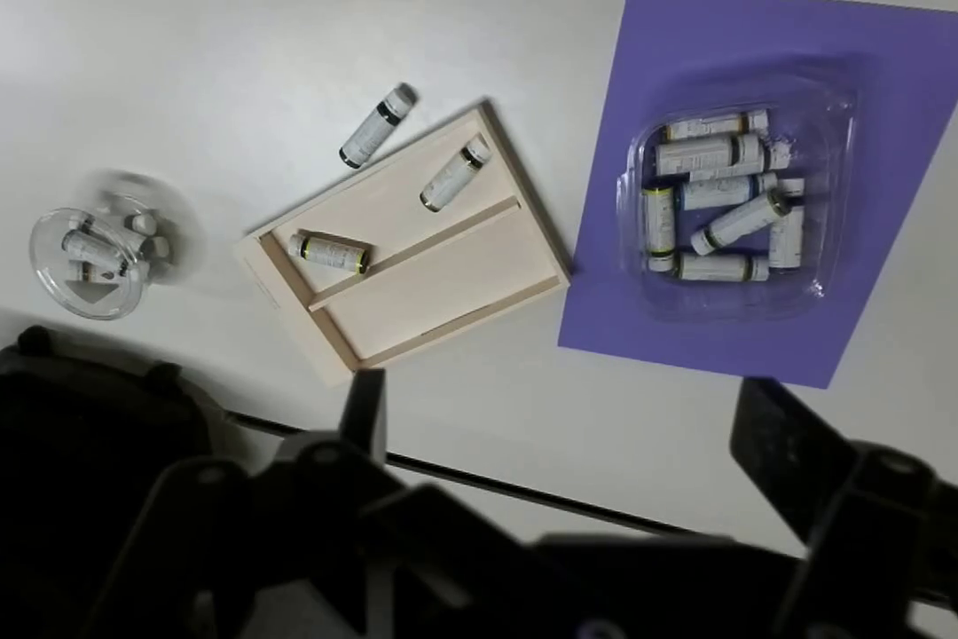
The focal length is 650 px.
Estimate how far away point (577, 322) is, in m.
0.65
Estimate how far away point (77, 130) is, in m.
0.65
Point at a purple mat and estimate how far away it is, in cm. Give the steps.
Location: (892, 114)
Opposite edges: (596, 145), (909, 207)
Size in the image = √((909 - 596)² + (207 - 145)²) = 319 px
Physical size ≈ 26.3 cm
Depth = focal length · physical size / size in the image = 650 · 26.3 / 319 = 53.6 cm
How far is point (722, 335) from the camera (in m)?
0.63
